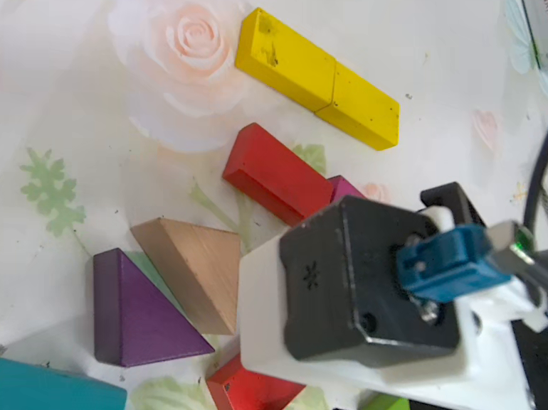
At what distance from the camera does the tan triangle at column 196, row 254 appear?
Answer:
0.199m.
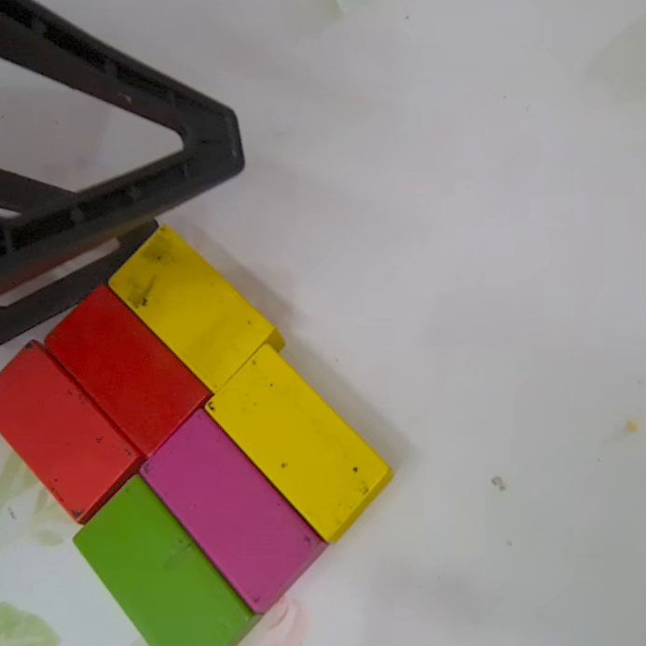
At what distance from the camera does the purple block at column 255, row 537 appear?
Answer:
0.199m.
